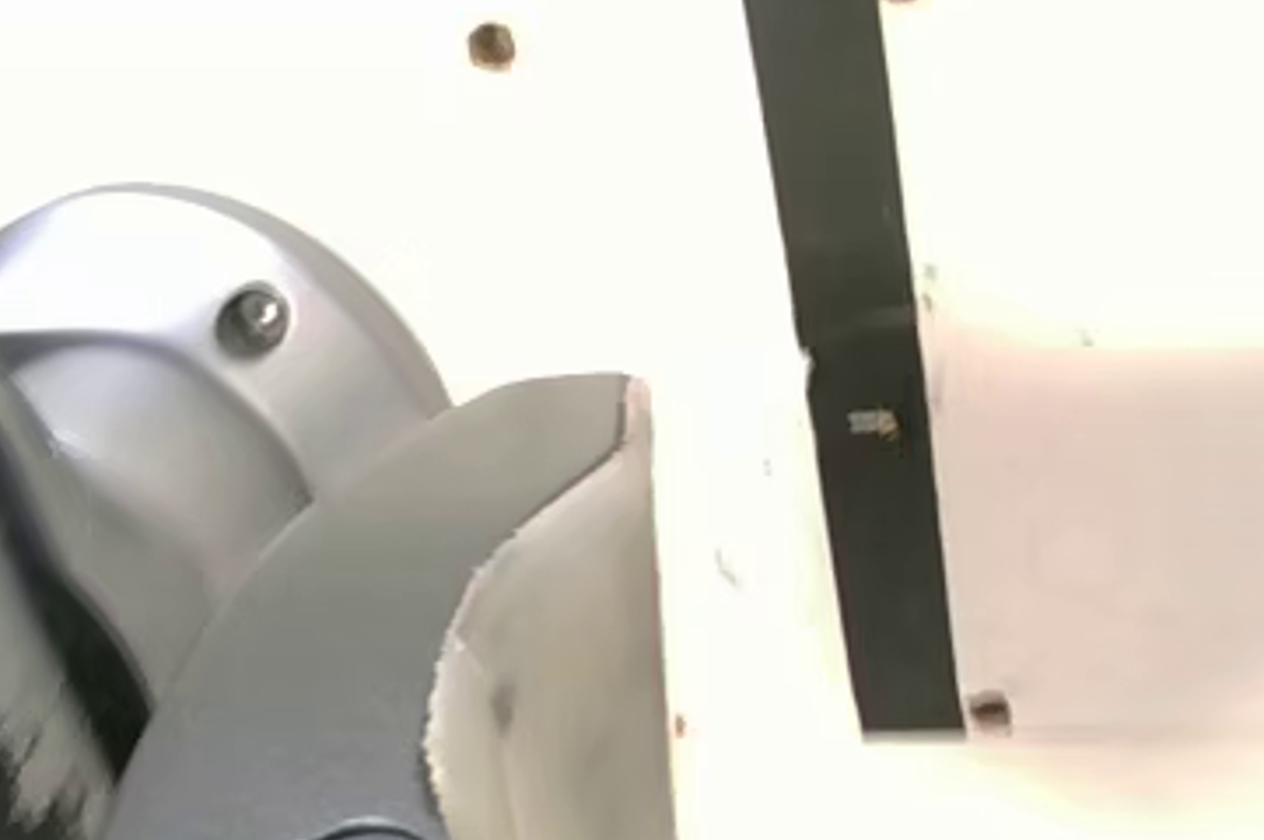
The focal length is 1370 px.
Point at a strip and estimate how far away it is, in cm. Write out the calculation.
Position in the image: (852, 320)
Endpoints: (797, 336), (915, 321)
Apparent size = √((915 - 797)² + (336 - 321)²) = 119 px
Physical size ≈ 1.9 cm
Depth = focal length × physical size / apparent size = 1370 × 1.9 / 119 = 21.9 cm
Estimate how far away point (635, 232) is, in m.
0.23
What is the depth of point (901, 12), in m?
0.20
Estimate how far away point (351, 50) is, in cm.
22.0
